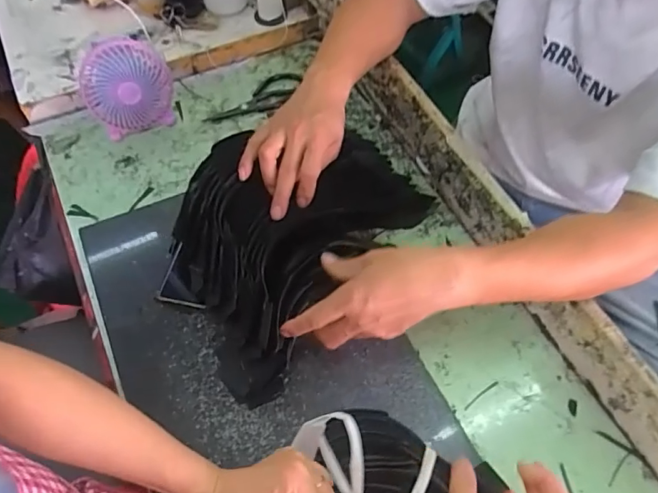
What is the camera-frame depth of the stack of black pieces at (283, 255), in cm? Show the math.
Edge pixels: (404, 175), (226, 387)
Real size across the view ≈ 34.9 cm
Apparent size = √((404 - 226)² + (387 - 175)²) = 277 px
Focal length ≈ 490 px
Depth = focal length · real size / apparent size = 490 · 34.9 / 277 = 61.7 cm
